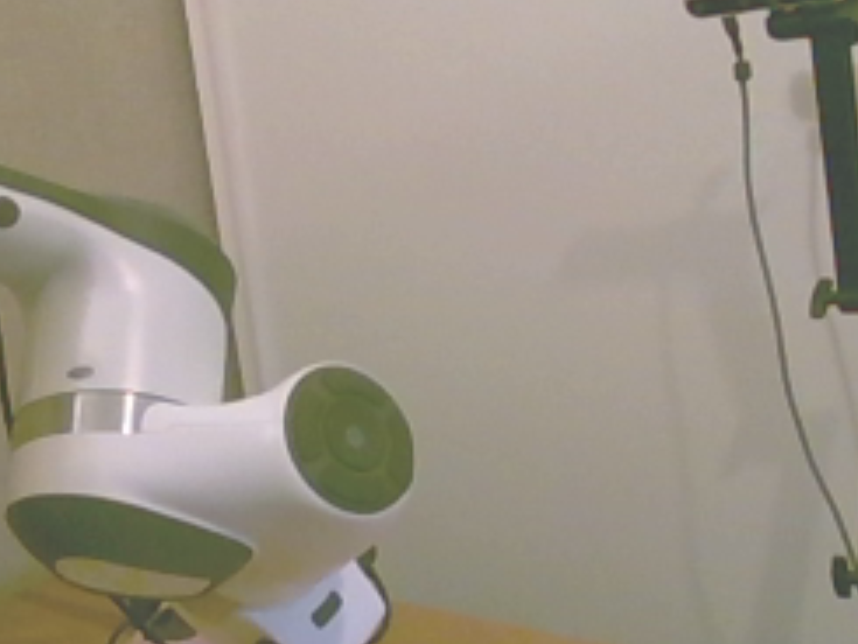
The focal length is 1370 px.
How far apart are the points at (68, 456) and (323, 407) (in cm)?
11.1
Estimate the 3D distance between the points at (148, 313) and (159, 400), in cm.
4.2
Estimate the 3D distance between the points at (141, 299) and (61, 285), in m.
0.039
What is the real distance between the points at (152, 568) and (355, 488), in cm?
9.4
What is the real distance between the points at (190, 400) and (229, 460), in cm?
4.2
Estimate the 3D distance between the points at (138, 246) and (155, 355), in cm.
5.4
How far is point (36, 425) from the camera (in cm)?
59.9
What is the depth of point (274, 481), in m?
0.580
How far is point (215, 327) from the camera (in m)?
0.639
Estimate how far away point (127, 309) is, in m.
0.613
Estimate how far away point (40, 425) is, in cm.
59.8
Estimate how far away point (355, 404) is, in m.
0.600
